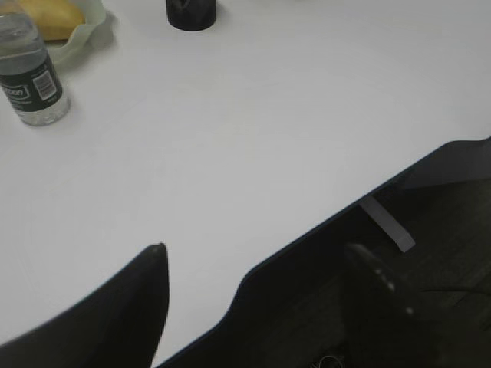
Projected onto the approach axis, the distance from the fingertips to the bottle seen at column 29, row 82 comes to 311 mm.
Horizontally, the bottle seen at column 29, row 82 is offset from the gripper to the left.
